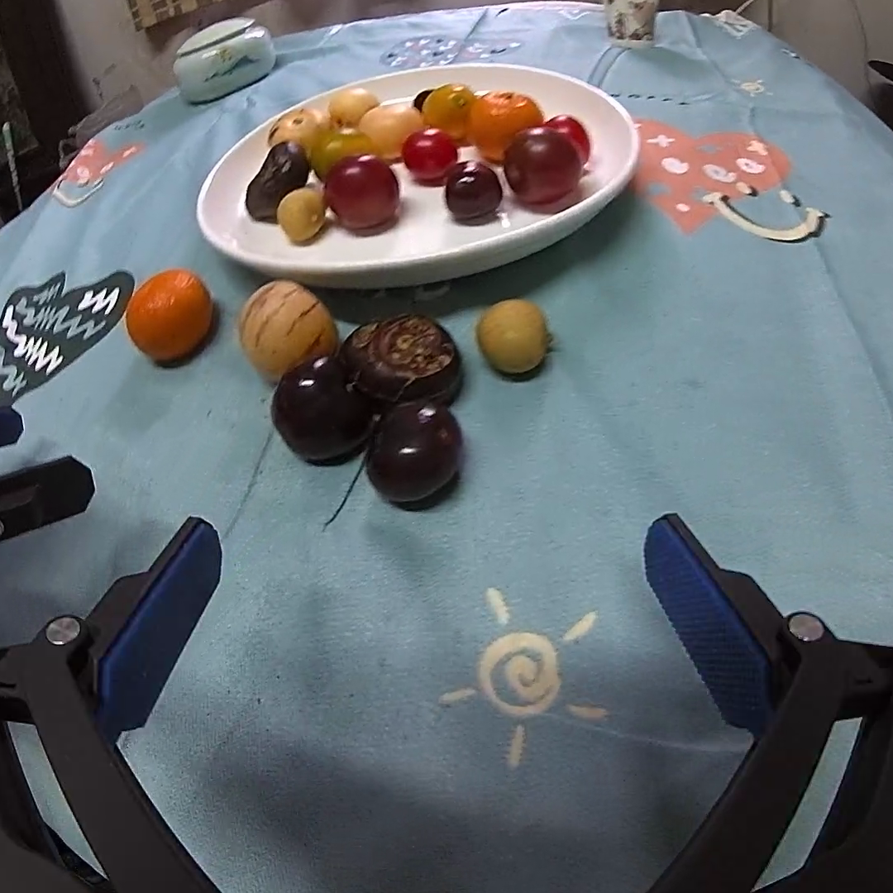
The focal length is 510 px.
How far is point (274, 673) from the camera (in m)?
0.13
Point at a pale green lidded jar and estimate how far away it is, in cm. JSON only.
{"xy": [225, 59], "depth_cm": 48.8}
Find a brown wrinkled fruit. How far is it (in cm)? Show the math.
Pixel: (402, 350)
Edge pixels: (343, 360), (461, 358)
Apparent span = sqrt((461 - 343)^2 + (360 - 358)^2) = 118 px
True span ≈ 4.1 cm
Distance from the camera = focal length * true span / apparent span = 510 * 4.1 / 118 = 17.7 cm
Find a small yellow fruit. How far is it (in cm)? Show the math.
Pixel: (511, 336)
Edge pixels: (500, 302), (528, 375)
Apparent span = sqrt((528 - 500)^2 + (375 - 302)^2) = 78 px
True span ≈ 2.8 cm
Distance from the camera = focal length * true span / apparent span = 510 * 2.8 / 78 = 18.3 cm
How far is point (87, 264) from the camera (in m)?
0.31
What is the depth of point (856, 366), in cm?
15.9
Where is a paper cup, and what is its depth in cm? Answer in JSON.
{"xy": [627, 11], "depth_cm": 41.7}
